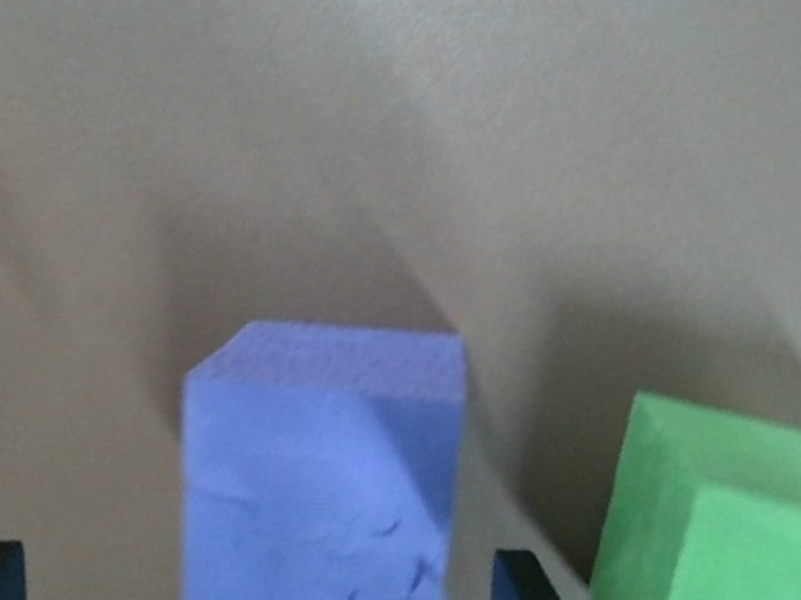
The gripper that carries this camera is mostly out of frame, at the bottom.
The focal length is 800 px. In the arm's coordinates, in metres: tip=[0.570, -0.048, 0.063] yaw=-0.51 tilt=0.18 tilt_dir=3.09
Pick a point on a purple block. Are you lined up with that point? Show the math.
Purple block: pixel (322, 496)
Spot straight below the gripper: (271, 562)
Gap right in the image ≈ 0.012 m
Gap up in the image ≈ 0.016 m
Image right, in the arm's axes = (cos(yaw), sin(yaw)) = (cos(-0.51), sin(-0.51)) = (0.873, -0.488)
Image up, in the arm's axes = (-sin(yaw), cos(yaw)) = (0.488, 0.873)
Move = gap right × image right + gap up × image up = 0.012 × (0.873, -0.488) + 0.016 × (0.488, 0.873) = (0.018, 0.008) m
Goal = tip + move = (0.570, -0.048) + (0.018, 0.008) = (0.588, -0.040) m
Length of the move = √(0.018² + 0.008²) = 0.01970 m
Lined up (within 0.02 m)? 0.01970 < 0.02, so yes
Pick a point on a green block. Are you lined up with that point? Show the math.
Green block: pixel (765, 576)
Spot straight below the gripper: (271, 562)
Gap right in the image ≈ 0.101 m
Gap up in the image ≈ 0.005 m
Image right, in the arm's axes = (cos(yaw), sin(yaw)) = (cos(-0.51), sin(-0.51)) = (0.873, -0.488)
Image up, in the arm's axes = (-sin(yaw), cos(yaw)) = (0.488, 0.873)
Move = gap right × image right + gap up × image up = 0.101 × (0.873, -0.488) + 0.005 × (0.488, 0.873) = (0.091, -0.045) m
Goal = tip + move = (0.570, -0.048) + (0.091, -0.045) = (0.661, -0.093) m
Length of the move = √(0.091² + (-0.045)²) = 0.102 m
Lined up (within 0.02 m)? 0.102 ≥ 0.02, so no
